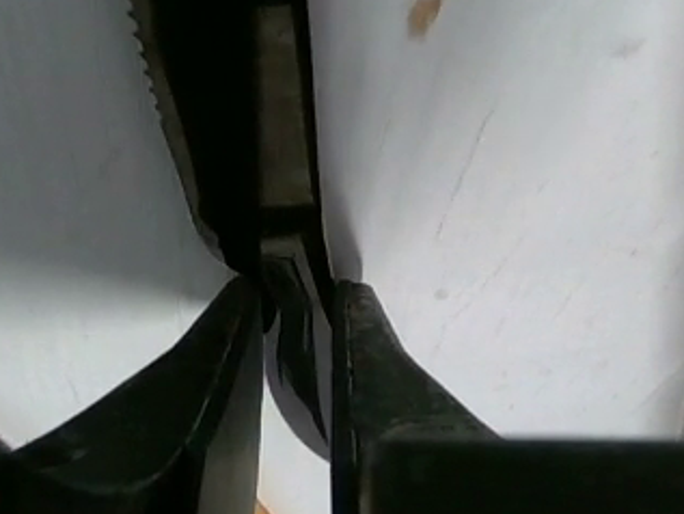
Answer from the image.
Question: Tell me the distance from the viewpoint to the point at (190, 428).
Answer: 3.3 inches

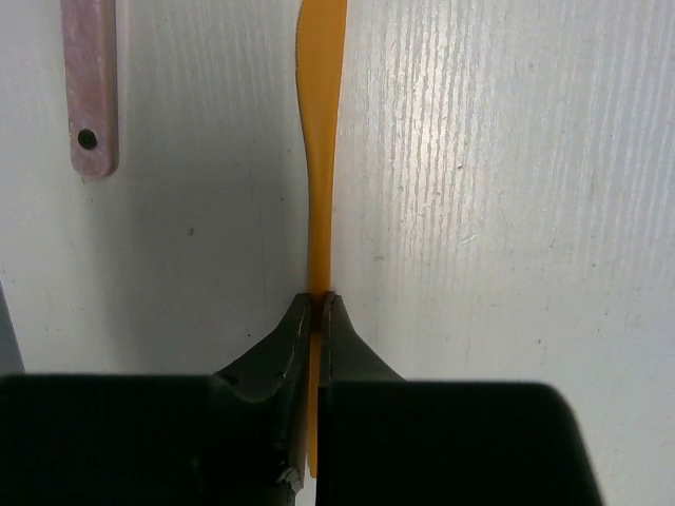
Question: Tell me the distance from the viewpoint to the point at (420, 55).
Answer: 5.0 inches

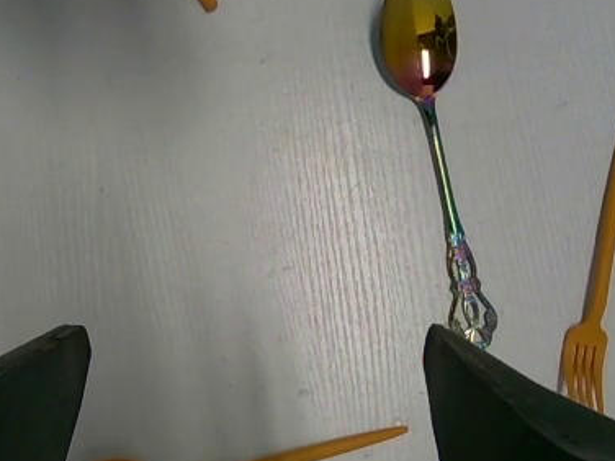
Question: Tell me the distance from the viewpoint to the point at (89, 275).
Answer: 13.1 inches

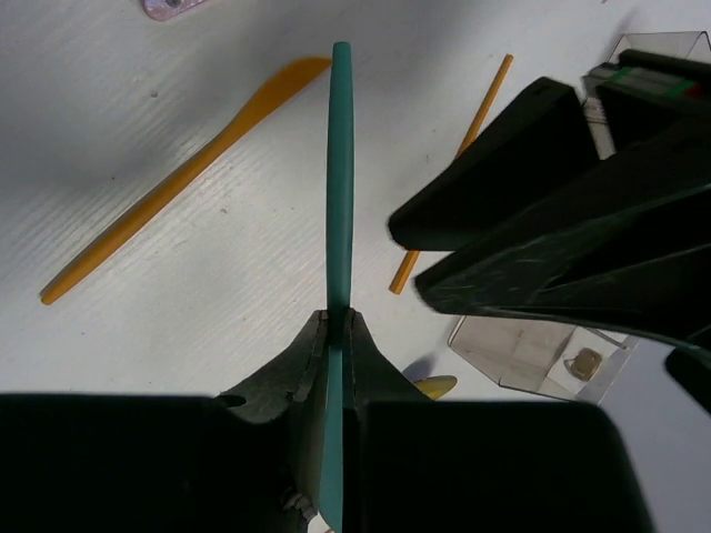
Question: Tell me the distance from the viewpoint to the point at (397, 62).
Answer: 10.2 inches

